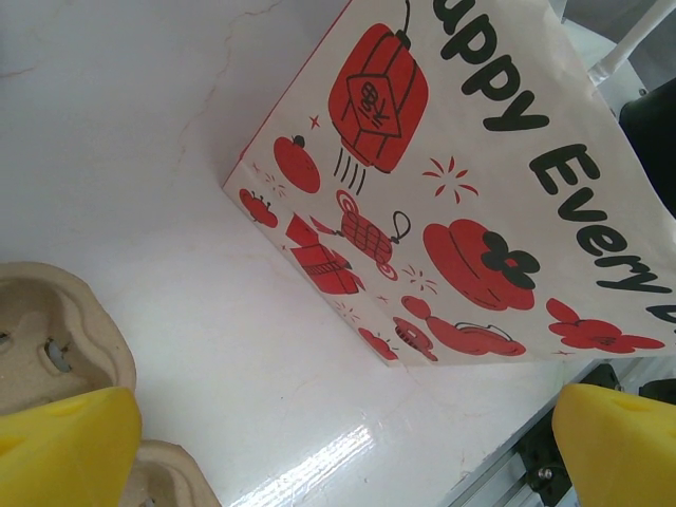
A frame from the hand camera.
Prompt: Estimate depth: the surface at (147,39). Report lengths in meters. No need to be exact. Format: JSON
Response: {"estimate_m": 0.33}

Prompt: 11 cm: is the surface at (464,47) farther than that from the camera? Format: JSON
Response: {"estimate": true}

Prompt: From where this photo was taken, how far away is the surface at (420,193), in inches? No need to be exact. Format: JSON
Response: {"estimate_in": 8}

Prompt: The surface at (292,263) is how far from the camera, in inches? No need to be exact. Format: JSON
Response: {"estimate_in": 13}

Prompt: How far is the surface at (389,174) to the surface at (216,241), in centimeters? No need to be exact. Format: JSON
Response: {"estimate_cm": 17}

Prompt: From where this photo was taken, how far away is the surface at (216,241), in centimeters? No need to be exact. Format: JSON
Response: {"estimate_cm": 32}

